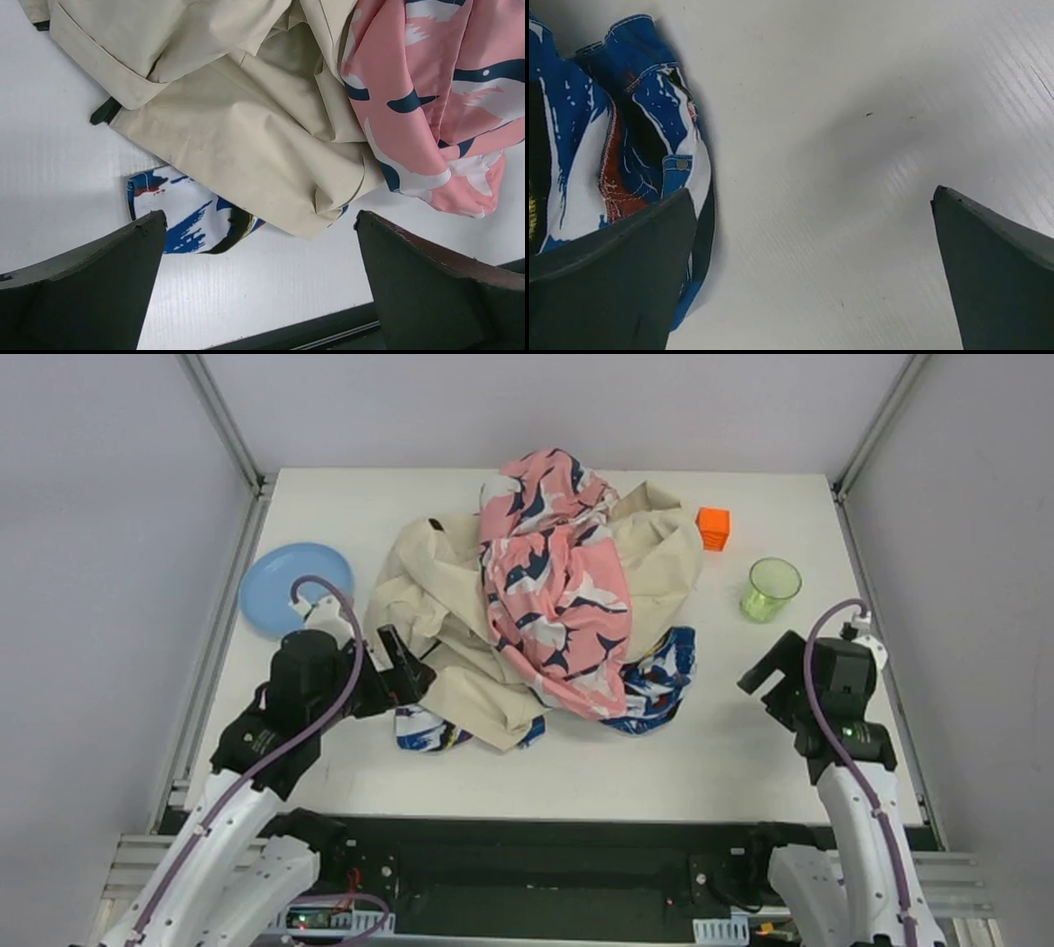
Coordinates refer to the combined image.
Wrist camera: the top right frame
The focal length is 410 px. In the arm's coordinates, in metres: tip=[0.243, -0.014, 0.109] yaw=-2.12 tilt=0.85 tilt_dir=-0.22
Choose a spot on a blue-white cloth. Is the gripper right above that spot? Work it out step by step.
Blue-white cloth: at (575, 153)
Going straight down, the gripper lands at: (873, 164)
Offset right in the picture ~ -0.145 m
Offset up in the picture ~ 0.009 m
Picture right, in the arm's axes = (cos(yaw), sin(yaw)) = (cos(-2.12), sin(-2.12)) = (-0.522, -0.853)
Picture up, in the arm's axes = (-sin(yaw), cos(yaw)) = (0.853, -0.522)
Move = offset right * picture right + offset up * picture up = -0.145 * (-0.522, -0.853) + 0.009 * (0.853, -0.522) = (0.083, 0.119) m
New position = tip + move = (0.243, -0.014) + (0.083, 0.119) = (0.326, 0.105) m
Length of the move = sqrt(0.083**2 + 0.119**2) = 0.145 m
Lined up (within 0.02 m)? 0.145 >= 0.02, so no
